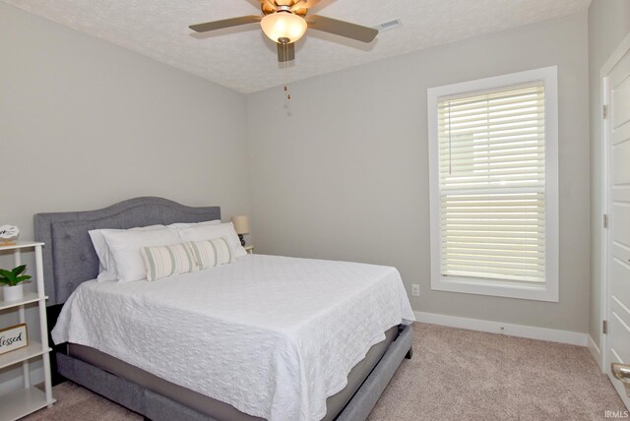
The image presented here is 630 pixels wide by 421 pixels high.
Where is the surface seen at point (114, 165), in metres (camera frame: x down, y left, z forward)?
(-0.41, 1.84, 3.05)

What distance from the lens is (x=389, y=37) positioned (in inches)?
122

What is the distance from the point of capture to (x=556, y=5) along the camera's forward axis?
8.68 feet

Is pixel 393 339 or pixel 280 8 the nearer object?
pixel 280 8

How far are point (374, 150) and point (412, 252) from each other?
46.5 inches

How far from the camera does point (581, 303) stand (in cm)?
284

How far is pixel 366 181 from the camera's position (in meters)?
3.76

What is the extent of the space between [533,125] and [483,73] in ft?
2.17

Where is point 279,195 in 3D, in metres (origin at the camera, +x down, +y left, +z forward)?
(-0.20, 0.47, 4.39)

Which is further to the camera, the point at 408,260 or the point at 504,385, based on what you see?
the point at 408,260

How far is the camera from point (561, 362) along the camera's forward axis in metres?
2.57

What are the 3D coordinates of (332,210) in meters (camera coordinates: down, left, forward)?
(-0.01, -0.21, 4.00)

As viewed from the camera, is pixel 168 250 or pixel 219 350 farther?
pixel 168 250

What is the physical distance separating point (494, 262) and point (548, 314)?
602 millimetres

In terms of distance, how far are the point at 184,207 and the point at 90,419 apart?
200cm

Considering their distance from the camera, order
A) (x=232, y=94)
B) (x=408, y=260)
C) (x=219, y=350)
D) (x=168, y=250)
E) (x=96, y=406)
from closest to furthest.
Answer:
1. (x=219, y=350)
2. (x=96, y=406)
3. (x=168, y=250)
4. (x=408, y=260)
5. (x=232, y=94)

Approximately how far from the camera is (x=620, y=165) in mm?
2139

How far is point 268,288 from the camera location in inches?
88.4

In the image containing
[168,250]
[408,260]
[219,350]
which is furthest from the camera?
[408,260]

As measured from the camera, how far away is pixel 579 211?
281cm

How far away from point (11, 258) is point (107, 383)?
1173 millimetres

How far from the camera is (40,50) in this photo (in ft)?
8.48

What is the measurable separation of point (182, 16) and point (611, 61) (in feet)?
10.1
